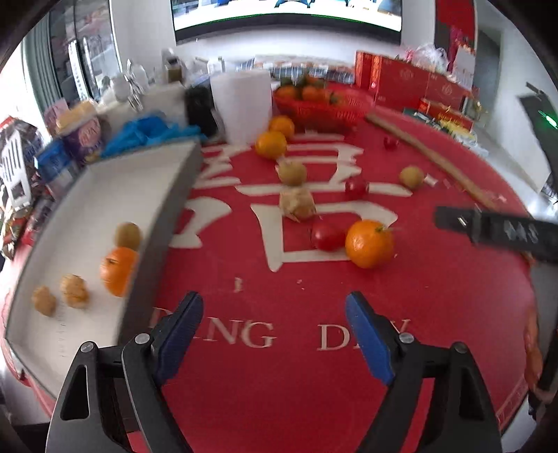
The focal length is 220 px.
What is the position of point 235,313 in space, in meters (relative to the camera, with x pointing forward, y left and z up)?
(0.130, 0.024, -0.049)

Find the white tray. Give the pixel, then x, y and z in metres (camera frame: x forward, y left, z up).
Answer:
(105, 195), at (0.218, 0.226, 0.057)

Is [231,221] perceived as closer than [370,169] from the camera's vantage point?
Yes

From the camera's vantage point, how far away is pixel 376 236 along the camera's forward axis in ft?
0.425

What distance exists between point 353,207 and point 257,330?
13.4 centimetres

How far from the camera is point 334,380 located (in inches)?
3.96

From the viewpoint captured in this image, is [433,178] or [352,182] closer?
[352,182]

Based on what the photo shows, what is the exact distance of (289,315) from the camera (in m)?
0.129

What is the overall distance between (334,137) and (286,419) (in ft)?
1.036

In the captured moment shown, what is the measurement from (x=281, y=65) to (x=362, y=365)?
1.617 meters

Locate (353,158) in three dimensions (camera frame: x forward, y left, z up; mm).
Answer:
(238, -98, 98)

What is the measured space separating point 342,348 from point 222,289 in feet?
0.289

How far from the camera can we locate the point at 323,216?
178mm

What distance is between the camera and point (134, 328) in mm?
104

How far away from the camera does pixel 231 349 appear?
0.379 feet

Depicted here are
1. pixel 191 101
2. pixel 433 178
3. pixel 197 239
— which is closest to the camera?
pixel 197 239

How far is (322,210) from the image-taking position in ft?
0.602

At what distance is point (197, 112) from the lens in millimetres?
252
